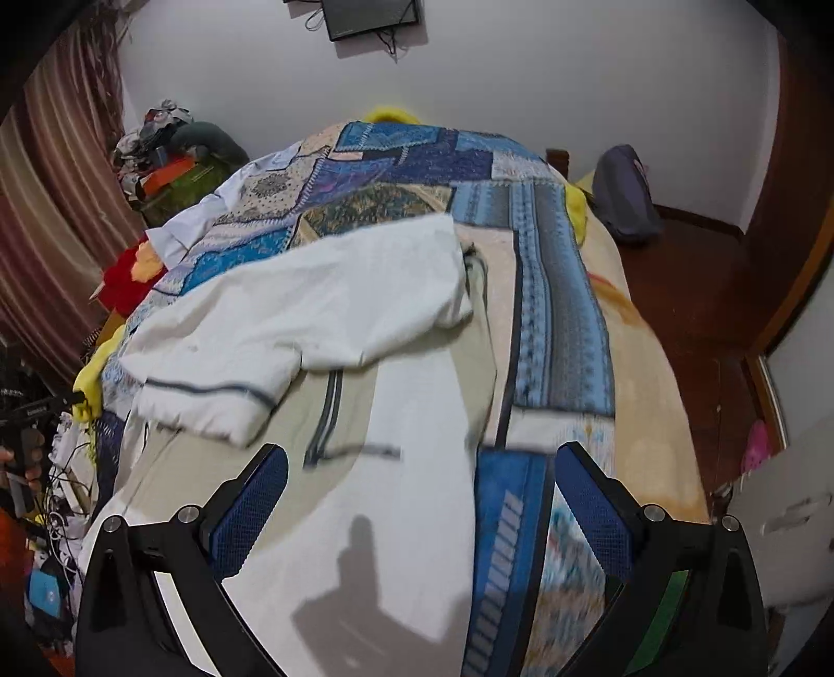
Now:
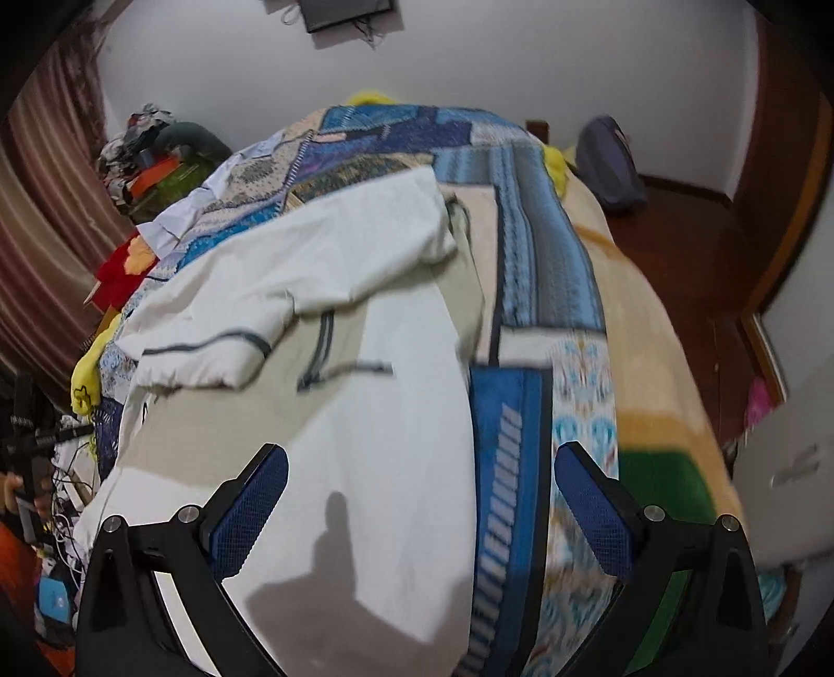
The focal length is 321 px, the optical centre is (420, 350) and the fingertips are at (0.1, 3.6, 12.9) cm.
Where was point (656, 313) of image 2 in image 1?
[665, 383]
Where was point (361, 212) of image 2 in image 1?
[375, 260]
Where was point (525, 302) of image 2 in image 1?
[537, 380]
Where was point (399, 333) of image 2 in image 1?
[409, 409]
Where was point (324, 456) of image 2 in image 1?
[330, 540]
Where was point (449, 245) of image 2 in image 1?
[465, 310]
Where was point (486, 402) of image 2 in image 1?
[490, 488]
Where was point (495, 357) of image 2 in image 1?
[503, 439]
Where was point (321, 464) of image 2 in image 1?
[327, 547]
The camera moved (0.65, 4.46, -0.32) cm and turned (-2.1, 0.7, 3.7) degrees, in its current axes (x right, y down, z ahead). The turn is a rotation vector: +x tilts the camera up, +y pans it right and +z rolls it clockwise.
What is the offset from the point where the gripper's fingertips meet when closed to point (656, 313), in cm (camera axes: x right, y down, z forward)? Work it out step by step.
Match in image 1: (665, 383)
Lens distortion: too large to triangulate
Estimated depth: about 24.0 cm
Right of the camera: about 22.2 cm
Down from the camera: about -3.4 cm
From the fingertips = (right, down, depth) - fingertips = (22.2, -3.4, 24.0) - (0.1, 3.6, 12.9) = (22.1, -7.0, 11.1) cm
Between the fingers? no
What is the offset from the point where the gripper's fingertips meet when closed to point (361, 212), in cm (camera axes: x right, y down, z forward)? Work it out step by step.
Match in image 1: (375, 260)
Lens distortion: too large to triangulate
Estimated depth: about 29.8 cm
Right of the camera: about -5.9 cm
Down from the camera: about -13.9 cm
From the fingertips = (right, down, depth) - fingertips = (-5.9, -13.9, 29.8) - (0.1, 3.6, 12.9) = (-6.0, -17.5, 16.9) cm
Between the fingers? no
